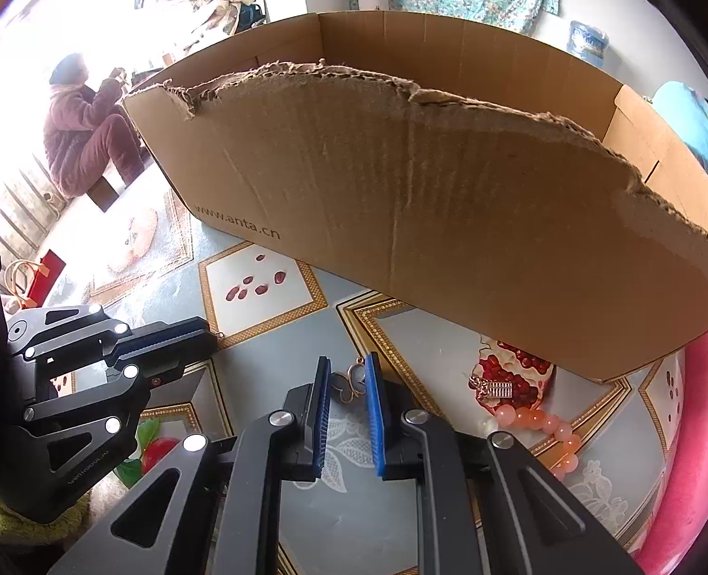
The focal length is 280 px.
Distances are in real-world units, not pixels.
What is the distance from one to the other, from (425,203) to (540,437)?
12.3cm

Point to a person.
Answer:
(87, 126)

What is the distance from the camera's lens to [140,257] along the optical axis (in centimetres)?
17.8

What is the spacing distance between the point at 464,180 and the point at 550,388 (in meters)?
0.118

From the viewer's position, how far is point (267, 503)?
0.046 metres

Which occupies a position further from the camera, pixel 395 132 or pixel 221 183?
pixel 221 183

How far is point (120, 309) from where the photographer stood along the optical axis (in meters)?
0.155

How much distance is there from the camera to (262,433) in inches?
2.64

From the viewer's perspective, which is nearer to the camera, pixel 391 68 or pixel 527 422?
pixel 527 422

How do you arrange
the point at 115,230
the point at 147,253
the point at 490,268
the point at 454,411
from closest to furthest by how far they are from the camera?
the point at 490,268 → the point at 454,411 → the point at 147,253 → the point at 115,230

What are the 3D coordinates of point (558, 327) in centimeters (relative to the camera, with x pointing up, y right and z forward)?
(-1.6, 8.4, 9.4)

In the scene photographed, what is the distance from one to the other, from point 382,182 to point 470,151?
0.030 meters

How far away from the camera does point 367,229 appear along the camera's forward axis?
4.16 inches

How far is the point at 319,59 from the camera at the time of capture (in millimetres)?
223

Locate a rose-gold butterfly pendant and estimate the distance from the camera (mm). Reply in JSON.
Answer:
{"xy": [349, 382], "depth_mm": 126}

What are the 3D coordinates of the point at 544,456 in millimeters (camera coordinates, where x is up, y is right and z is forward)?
(-82, 95, 97)

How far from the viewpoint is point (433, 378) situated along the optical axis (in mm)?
124

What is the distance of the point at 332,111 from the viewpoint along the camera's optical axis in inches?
2.53

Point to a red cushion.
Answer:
(684,452)

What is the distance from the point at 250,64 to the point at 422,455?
258 mm

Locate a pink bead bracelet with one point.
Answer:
[543,425]

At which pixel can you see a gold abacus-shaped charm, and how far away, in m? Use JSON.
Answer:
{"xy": [494, 388], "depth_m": 0.117}
